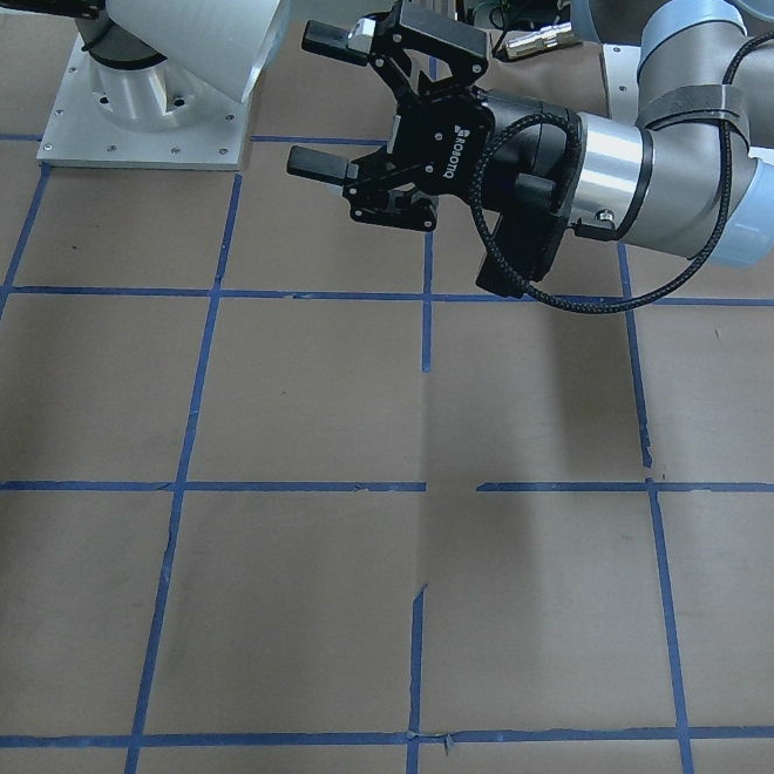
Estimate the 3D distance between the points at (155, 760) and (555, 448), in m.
0.472
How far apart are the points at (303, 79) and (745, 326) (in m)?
0.692
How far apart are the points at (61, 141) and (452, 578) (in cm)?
74.7
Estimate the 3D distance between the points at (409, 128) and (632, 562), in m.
0.508
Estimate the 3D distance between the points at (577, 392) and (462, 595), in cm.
25.9
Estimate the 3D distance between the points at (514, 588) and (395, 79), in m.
0.510
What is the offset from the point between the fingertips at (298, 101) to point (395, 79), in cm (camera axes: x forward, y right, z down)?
-2.8, 6.3, -0.4
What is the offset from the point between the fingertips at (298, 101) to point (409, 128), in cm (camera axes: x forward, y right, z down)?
0.1, 6.9, 1.6
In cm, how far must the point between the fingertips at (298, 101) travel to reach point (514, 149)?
13.7
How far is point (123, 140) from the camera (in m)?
1.048
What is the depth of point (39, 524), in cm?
81.4
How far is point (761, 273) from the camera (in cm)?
101.1
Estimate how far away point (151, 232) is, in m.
0.997
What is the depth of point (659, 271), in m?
1.001
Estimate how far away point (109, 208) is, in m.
1.014
